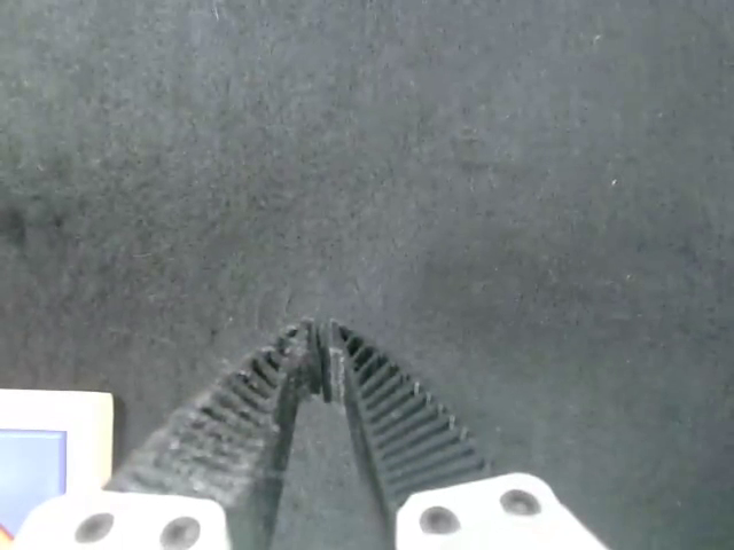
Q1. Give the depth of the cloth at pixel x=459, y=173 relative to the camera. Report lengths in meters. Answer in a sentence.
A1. In camera coordinates, the cloth at pixel x=459, y=173 has a depth of 0.17 meters.

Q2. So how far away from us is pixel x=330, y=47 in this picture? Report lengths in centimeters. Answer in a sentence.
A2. Pixel x=330, y=47 is at a depth of 17 centimeters.

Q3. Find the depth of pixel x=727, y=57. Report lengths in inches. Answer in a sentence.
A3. The range from the camera to pixel x=727, y=57 is 7 inches.

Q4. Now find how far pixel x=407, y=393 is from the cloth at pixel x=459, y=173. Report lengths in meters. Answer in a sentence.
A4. The 3D distance between the cloth at pixel x=459, y=173 and pixel x=407, y=393 comes to 0.09 meters.

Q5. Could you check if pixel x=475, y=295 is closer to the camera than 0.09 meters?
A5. No.

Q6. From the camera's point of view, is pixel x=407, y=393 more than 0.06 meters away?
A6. Yes.

